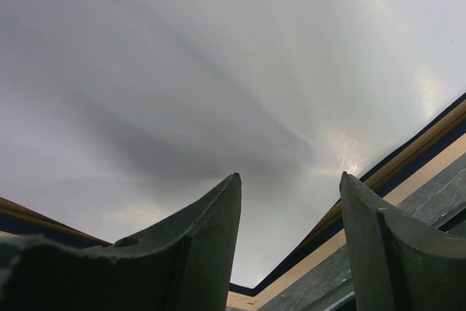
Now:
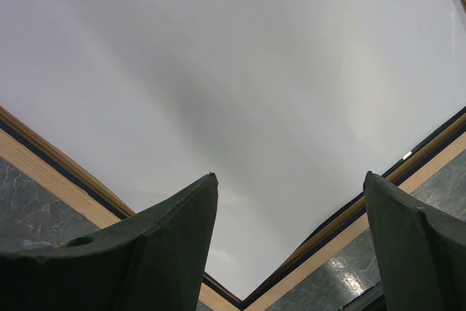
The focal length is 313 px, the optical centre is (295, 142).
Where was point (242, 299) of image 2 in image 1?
[252, 287]
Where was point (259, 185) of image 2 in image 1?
[255, 140]
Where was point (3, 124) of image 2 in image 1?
out of view
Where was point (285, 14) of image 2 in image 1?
out of view
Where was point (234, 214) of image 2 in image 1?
hidden
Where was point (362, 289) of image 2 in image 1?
hidden
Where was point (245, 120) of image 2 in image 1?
[212, 29]
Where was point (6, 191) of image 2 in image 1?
out of view
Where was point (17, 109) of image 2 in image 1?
out of view
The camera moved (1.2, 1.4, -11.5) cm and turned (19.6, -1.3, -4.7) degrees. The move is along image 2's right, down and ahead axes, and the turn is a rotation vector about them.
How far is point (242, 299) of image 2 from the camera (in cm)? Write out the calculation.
Same point in image 1: (252, 287)
Lens distortion: small
Corrected for the turn = (252, 287) rotated by (-19.6, 1.3, 4.7) degrees = (229, 442)
Disparity in y = 442 − 299 = 143 px
Pixels from centre = 442 − 142 = 300 px
Depth = (focal length × move down − pixels from centre × move ahead) / disparity = (313 × 1.4 − 300 × (-11.5)) / 143 = (438.2 − (-3450)) / 143 = 3888.2 / 143 = 27.2 cm
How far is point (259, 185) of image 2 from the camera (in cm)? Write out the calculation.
Same point in image 1: (255, 140)
Lens distortion: small
Corrected for the turn = (255, 140) rotated by (-19.6, 1.3, 4.7) degrees = (256, 248)
Disparity in y = 248 − 185 = 63 px
Pixels from centre = 248 − 142 = 106 px
Depth = (focal length × move down − pixels from centre × move ahead) / disparity = (313 × 1.4 − 106 × (-11.5)) / 63 = (438.2 − (-1219)) / 63 = 1657.2 / 63 = 26.3 cm
